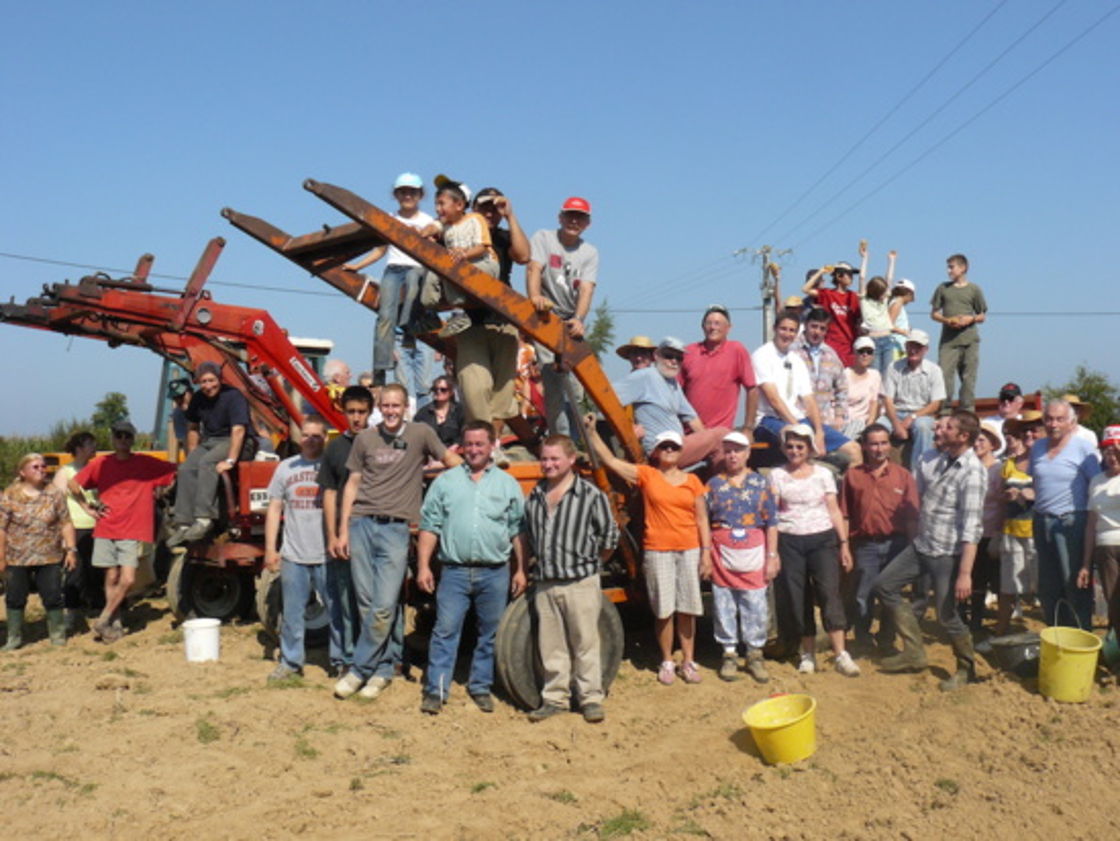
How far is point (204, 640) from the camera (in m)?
7.891
